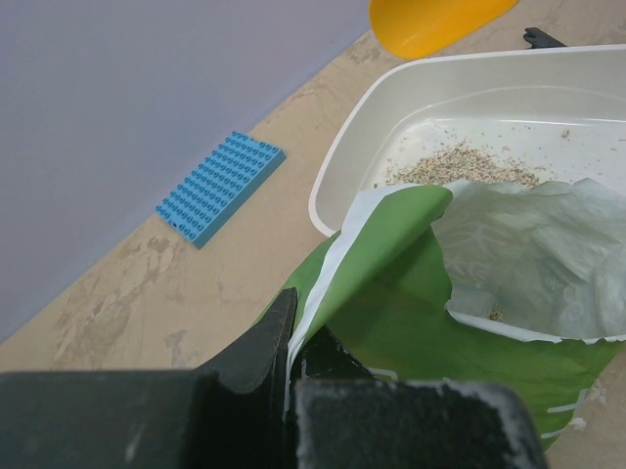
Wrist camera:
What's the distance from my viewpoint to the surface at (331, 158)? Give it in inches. 17
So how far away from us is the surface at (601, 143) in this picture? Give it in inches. 16
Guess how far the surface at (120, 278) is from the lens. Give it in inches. 22
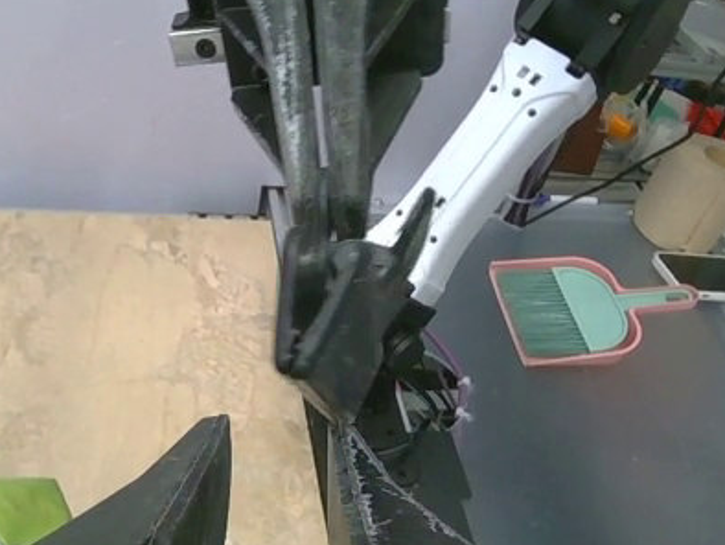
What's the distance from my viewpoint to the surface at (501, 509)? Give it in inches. 23
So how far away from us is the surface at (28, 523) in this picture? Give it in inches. 12
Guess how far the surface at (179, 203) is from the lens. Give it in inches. 32
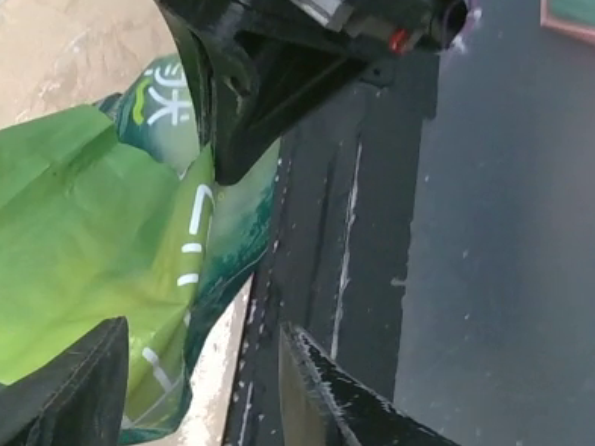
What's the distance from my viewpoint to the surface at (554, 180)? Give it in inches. 21
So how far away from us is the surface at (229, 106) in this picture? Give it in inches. 8
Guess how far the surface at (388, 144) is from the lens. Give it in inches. 19
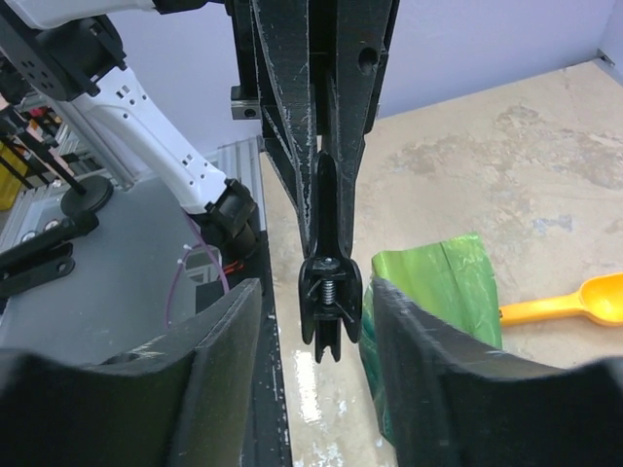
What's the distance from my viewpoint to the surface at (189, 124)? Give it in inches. 31
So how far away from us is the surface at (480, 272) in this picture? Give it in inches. 14
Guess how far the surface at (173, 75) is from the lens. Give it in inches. 27
